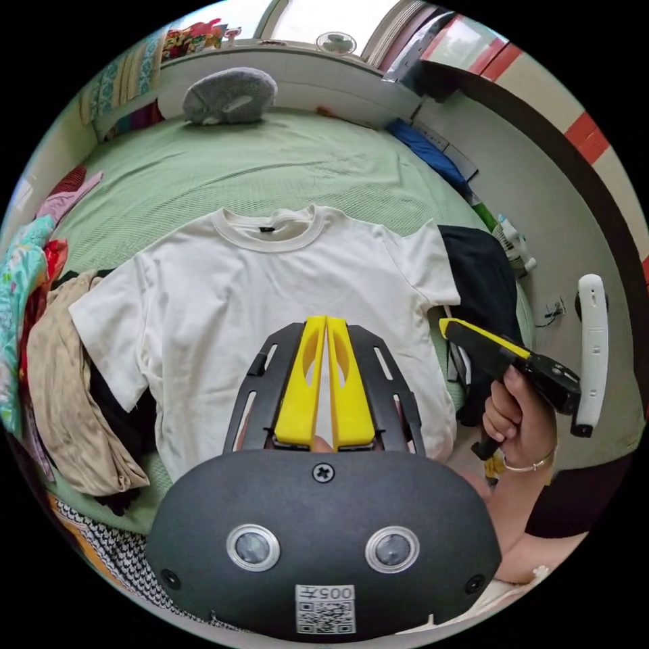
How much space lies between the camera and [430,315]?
1.394 ft

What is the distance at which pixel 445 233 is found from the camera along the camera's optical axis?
392mm

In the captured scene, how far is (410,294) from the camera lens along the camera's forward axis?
41.5 centimetres

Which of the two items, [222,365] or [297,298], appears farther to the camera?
[297,298]

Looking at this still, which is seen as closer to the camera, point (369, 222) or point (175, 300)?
point (175, 300)

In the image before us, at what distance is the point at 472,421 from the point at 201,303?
603 mm

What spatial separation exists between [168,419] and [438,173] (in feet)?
5.683

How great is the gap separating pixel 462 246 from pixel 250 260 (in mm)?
497

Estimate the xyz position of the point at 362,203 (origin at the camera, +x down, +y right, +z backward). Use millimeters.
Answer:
(-377, 105, -493)

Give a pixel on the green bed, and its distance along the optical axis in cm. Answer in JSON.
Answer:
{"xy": [284, 162], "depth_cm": 49.3}

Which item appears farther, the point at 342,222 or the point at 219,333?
the point at 342,222

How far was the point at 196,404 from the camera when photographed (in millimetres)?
251

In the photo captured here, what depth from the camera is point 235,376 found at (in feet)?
0.929

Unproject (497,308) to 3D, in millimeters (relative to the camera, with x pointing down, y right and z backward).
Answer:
(-52, 413, -351)

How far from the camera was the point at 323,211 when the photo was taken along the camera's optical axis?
402 millimetres

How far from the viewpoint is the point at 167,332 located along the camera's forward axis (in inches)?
9.67

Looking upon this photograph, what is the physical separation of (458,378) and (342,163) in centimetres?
84.1

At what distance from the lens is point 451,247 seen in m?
0.386
